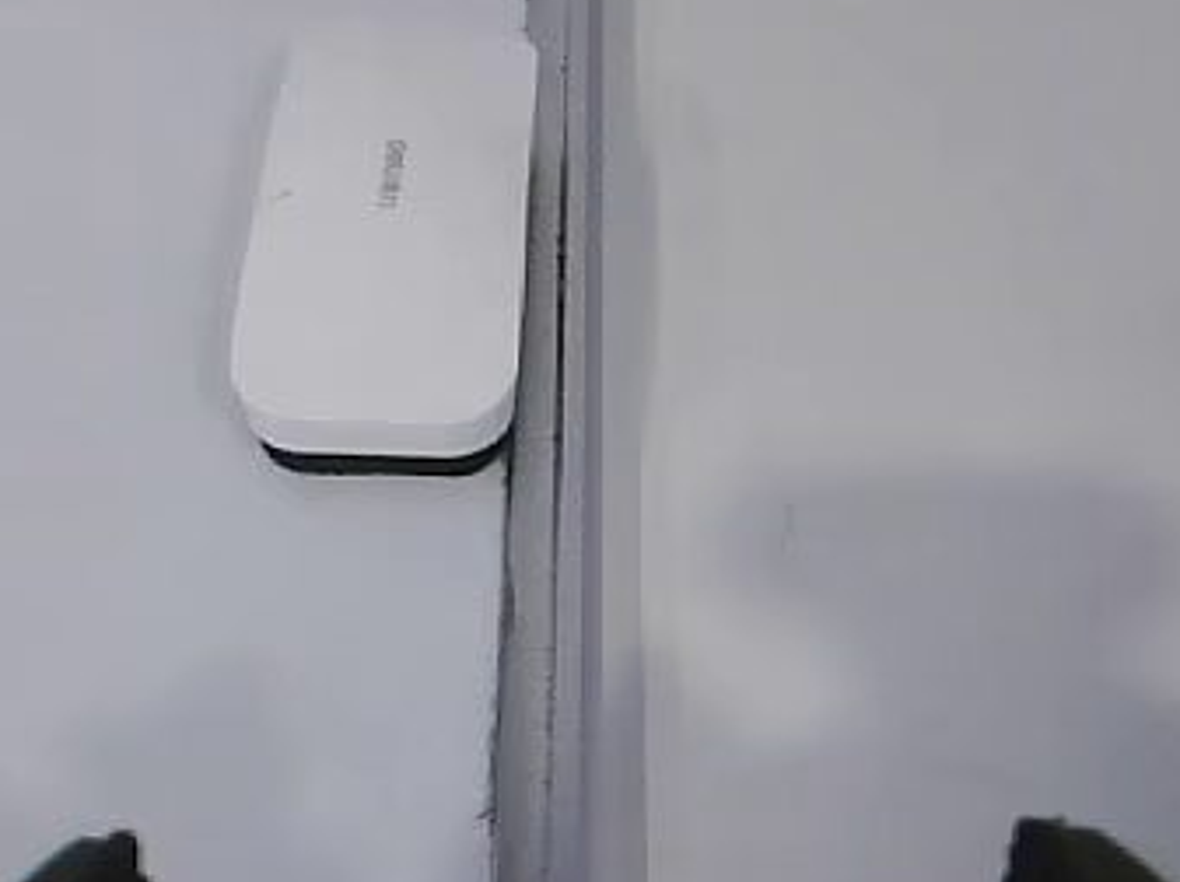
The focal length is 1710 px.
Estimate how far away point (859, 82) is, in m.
0.472
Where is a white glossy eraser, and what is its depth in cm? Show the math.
Location: (379, 313)
Endpoints: (253, 237), (522, 253)
Size in the image = √((522 - 253)² + (253 - 237)²) = 269 px
Actual size ≈ 6.0 cm
Distance from the camera = focal length × actual size / size in the image = 1710 × 6.0 / 269 = 38.1 cm
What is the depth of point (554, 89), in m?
0.462
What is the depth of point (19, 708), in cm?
34.2
